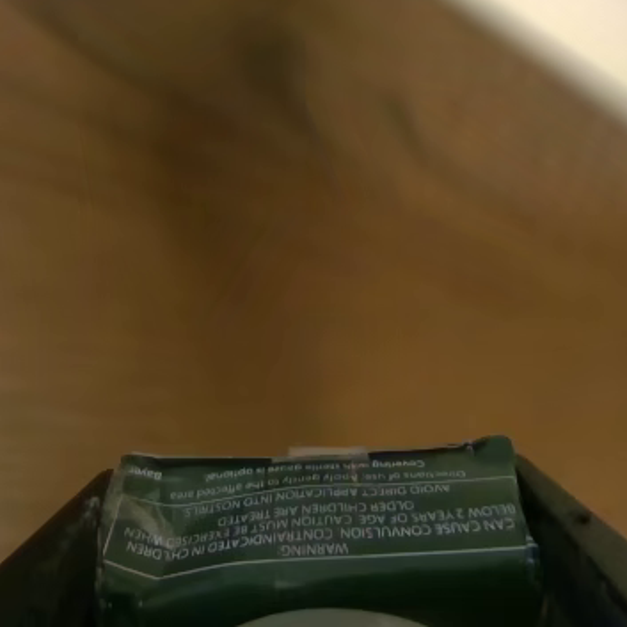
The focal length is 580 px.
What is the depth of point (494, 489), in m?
0.07
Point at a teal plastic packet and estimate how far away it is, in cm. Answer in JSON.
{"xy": [382, 531], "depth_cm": 6.8}
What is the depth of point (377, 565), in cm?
6.6
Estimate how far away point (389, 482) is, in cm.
7.3
